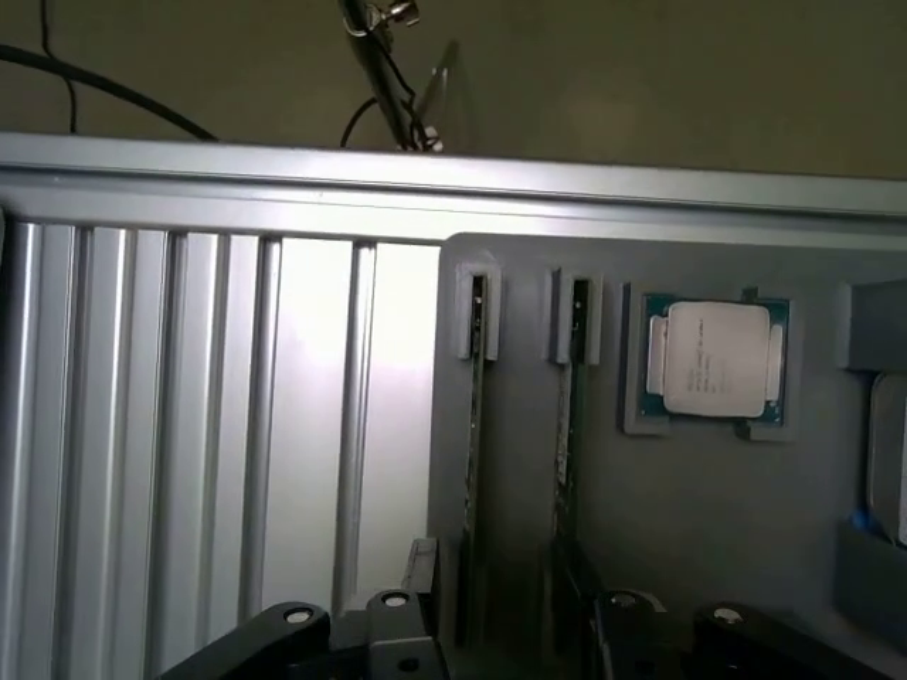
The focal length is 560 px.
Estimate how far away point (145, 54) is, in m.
1.10
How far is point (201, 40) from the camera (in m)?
1.10
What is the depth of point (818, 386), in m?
0.22
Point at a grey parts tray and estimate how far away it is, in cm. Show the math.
Location: (697, 516)
Edges: (433, 444), (863, 462)
Apparent size = √((863 − 433)² + (462 − 444)²) = 430 px
True size ≈ 16.9 cm
Distance from the camera = focal length × true size / apparent size = 560 × 16.9 / 430 = 22.0 cm
